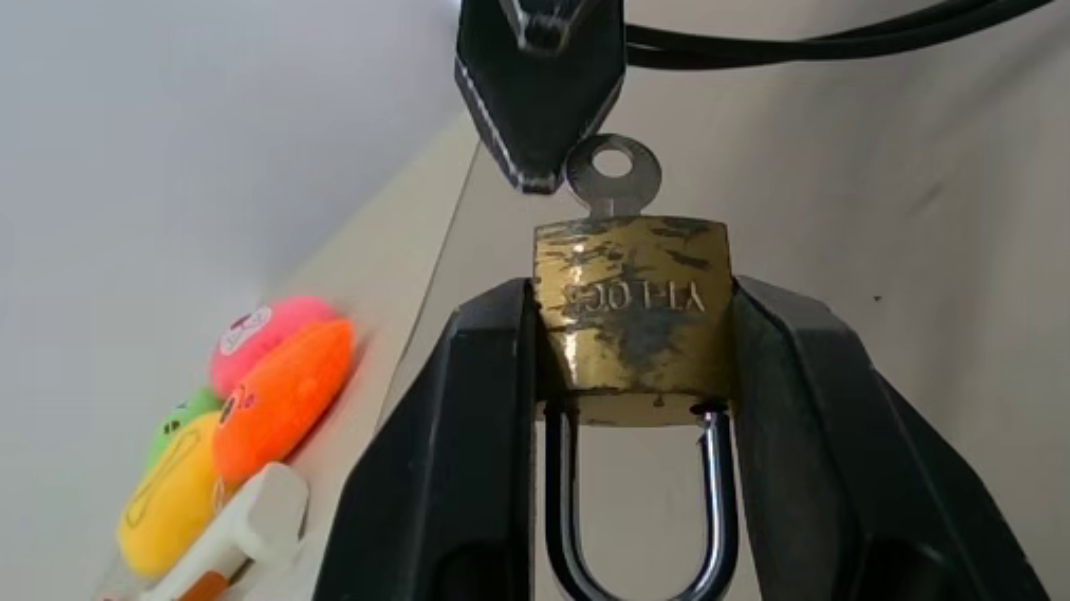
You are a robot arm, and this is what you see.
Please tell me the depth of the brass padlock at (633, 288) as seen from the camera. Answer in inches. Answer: approximately 3.5 inches
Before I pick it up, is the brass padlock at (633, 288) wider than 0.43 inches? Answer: yep
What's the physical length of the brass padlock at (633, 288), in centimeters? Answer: approximately 3.4 centimeters
